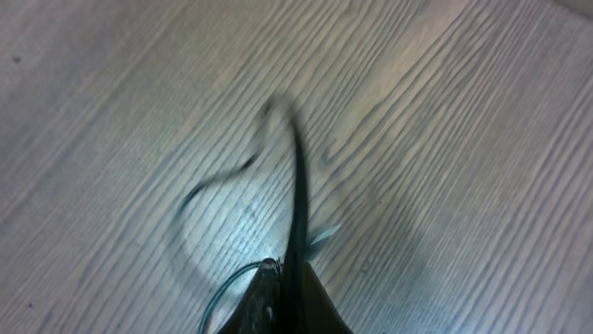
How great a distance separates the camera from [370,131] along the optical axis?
27.3 centimetres

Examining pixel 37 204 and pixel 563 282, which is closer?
pixel 563 282

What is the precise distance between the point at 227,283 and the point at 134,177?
0.415 feet

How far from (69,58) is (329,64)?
256mm

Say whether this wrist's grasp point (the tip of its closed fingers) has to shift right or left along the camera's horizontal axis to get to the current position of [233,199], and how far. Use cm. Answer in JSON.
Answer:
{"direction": "left", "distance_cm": 5.3}

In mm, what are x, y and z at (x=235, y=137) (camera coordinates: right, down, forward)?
(-53, -26, 276)

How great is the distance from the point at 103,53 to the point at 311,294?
0.328 metres

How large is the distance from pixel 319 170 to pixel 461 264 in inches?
5.65

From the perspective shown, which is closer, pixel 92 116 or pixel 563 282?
pixel 563 282

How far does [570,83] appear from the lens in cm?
27.5

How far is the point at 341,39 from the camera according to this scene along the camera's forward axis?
290 millimetres

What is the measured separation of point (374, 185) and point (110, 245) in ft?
0.780

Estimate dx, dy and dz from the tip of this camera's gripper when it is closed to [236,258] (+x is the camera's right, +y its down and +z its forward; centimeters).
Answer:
(-4.9, 4.4, 16.2)

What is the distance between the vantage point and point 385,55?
28.5 centimetres

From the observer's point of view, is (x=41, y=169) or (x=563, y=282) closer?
(x=563, y=282)

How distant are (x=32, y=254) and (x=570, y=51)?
0.524m

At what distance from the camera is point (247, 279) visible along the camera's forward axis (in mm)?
254

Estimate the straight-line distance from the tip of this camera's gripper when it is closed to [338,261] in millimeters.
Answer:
170

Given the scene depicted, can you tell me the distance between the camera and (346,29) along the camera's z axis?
0.956 ft

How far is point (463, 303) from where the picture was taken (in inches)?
9.65

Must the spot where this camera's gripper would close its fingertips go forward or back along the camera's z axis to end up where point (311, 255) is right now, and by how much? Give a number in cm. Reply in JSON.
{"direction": "forward", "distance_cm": 16.1}

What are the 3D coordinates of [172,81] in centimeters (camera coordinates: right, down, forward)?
(-11.6, -8.1, 28.7)

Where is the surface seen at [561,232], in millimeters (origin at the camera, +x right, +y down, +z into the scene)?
(227, 57, 253)

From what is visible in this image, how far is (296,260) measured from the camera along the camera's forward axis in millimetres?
255

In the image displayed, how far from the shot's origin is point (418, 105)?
276 millimetres
